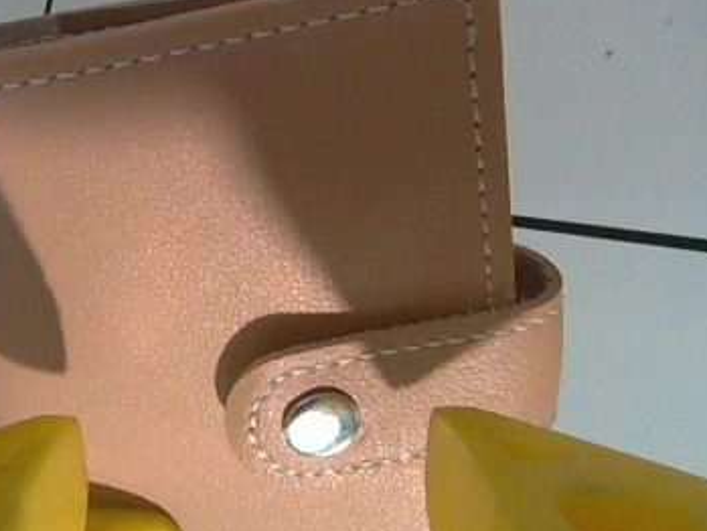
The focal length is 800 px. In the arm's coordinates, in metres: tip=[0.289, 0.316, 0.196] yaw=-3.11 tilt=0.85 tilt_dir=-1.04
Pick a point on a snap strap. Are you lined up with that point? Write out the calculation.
Snap strap: pixel (398, 365)
Where the gripper would land if lowered vertically: (279, 450)
Gap right in the image ≈ 0.015 m
Gap up in the image ≈ 0.011 m
Image right, in the arm's axes = (cos(yaw), sin(yaw)) = (cos(-3.11), sin(-3.11)) = (-1.000, -0.032)
Image up, in the arm's axes = (-sin(yaw), cos(yaw)) = (0.032, -1.000)
Move = gap right * image right + gap up * image up = 0.015 * (-1.000, -0.032) + 0.011 * (0.032, -1.000) = (-0.015, -0.011) m
Goal = tip + move = (0.289, 0.316) + (-0.015, -0.011) = (0.274, 0.305) m
Length of the move = sqrt((-0.015)^2 + (-0.011)^2) = 0.019 m
Lined up (within 0.02 m)? 0.019 < 0.02, so yes
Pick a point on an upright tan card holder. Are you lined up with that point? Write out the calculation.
Upright tan card holder: pixel (217, 215)
Where the gripper would land if lowered vertically: (279, 450)
Gap right in the image ≈ 0.002 m
Gap up in the image ≈ 0.027 m
Image right, in the arm's axes = (cos(yaw), sin(yaw)) = (cos(-3.11), sin(-3.11)) = (-1.000, -0.032)
Image up, in the arm's axes = (-sin(yaw), cos(yaw)) = (0.032, -1.000)
Move = gap right * image right + gap up * image up = 0.002 * (-1.000, -0.032) + 0.027 * (0.032, -1.000) = (-0.001, -0.027) m
Goal = tip + move = (0.289, 0.316) + (-0.001, -0.027) = (0.288, 0.289) m
Length of the move = sqrt((-0.001)^2 + (-0.027)^2) = 0.027 m
Lined up (within 0.02 m)? 0.027 >= 0.02, so no
